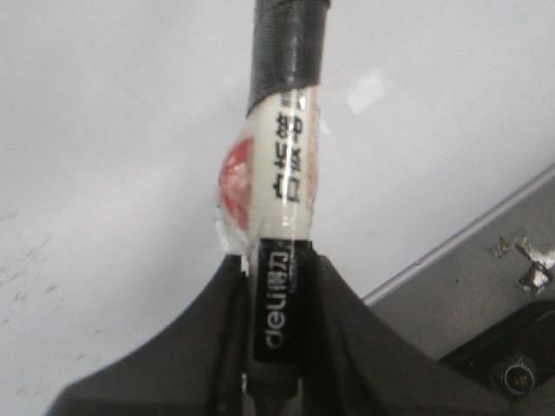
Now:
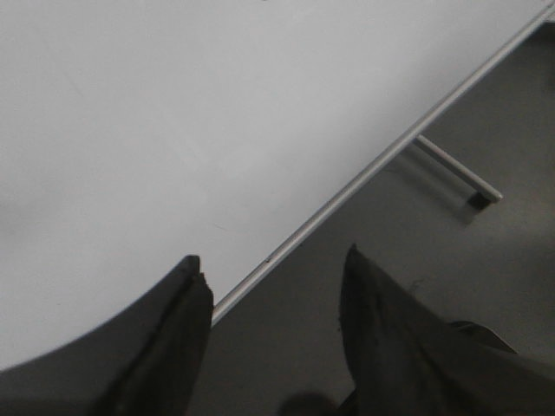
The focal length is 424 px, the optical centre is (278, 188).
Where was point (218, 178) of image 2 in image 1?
[376, 187]
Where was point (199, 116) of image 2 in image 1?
[367, 124]
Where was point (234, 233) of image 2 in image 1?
[383, 238]
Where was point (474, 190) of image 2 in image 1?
out of view
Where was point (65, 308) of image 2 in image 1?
hidden
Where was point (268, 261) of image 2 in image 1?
[414, 262]
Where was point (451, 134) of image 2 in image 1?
out of view
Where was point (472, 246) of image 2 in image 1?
out of view
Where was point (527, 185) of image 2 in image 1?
out of view
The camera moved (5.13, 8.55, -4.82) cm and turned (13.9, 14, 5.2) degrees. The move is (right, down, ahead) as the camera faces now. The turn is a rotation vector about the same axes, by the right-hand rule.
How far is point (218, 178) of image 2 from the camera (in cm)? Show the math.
Match in image 1: (376, 187)
Lens distortion: small
Without the rotation = (376, 187) rotated by (-13.9, -14, -5.2) degrees = (276, 287)
Parallax in y = 287 - 178 = 109 px
Pixels from centre = 287 - 188 = 99 px
Depth = (focal length * move down - pixels from centre * move ahead) / parallax = (424 * 8.55 - 99 * (-4.82)) / 109 = (3625.2 - (-477.18)) / 109 = 4102.38 / 109 = 37.6 cm
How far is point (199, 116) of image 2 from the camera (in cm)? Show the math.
Match in image 1: (367, 124)
Lens distortion: small
Without the rotation = (367, 124) rotated by (-13.9, -14, -5.2) degrees = (260, 225)
Parallax in y = 225 - 116 = 109 px
Pixels from centre = 225 - 188 = 37 px
Depth = (focal length * move down - pixels from centre * move ahead) / parallax = (424 * 8.55 - 37 * (-4.82)) / 109 = (3625.2 - (-178.34)) / 109 = 3803.54 / 109 = 34.9 cm
